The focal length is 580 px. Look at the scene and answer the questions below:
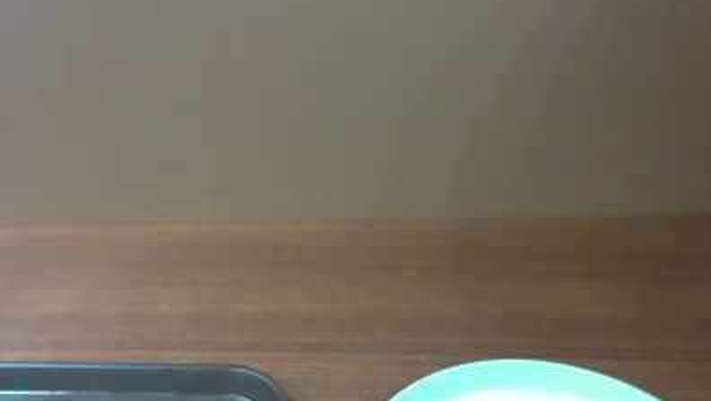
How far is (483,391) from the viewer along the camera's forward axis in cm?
35.8

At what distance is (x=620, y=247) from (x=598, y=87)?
0.522 feet

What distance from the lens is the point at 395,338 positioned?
436 millimetres

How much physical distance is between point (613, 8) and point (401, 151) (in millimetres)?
238

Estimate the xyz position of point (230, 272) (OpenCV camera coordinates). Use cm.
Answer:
(-11.6, 6.7, 53.6)

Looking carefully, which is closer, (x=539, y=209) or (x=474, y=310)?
(x=474, y=310)

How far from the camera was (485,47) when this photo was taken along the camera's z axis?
572 millimetres

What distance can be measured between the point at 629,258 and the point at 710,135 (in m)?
0.173

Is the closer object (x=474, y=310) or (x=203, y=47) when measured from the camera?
(x=474, y=310)

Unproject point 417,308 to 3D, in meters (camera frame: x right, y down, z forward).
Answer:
(0.050, 0.088, 0.473)

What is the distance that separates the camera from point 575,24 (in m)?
0.565

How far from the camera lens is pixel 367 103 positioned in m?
0.590

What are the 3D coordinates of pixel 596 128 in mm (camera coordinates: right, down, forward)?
(246, -72, 605)

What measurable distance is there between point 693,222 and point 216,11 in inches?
20.99

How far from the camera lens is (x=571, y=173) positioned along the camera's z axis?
623mm

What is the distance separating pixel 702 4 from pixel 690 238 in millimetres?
222

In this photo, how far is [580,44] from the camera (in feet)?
1.879

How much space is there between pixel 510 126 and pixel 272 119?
242mm

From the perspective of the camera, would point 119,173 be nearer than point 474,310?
No

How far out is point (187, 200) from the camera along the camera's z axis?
627 mm

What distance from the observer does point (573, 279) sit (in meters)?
0.514
